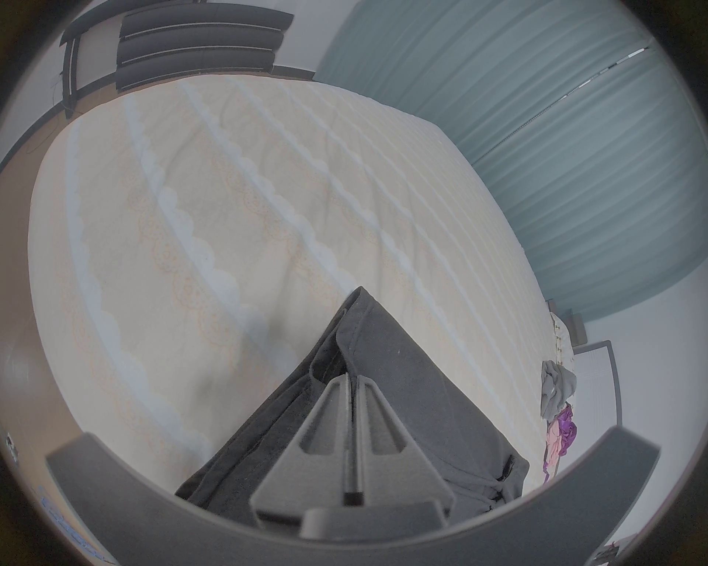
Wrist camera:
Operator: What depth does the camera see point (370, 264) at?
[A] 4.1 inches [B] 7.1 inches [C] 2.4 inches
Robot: B
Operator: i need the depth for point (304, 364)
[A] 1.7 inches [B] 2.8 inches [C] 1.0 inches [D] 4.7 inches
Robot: D
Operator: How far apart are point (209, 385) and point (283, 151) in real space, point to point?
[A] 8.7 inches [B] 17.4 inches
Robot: A
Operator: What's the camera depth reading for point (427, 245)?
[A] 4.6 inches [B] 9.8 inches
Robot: B
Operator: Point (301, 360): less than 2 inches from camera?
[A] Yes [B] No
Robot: B
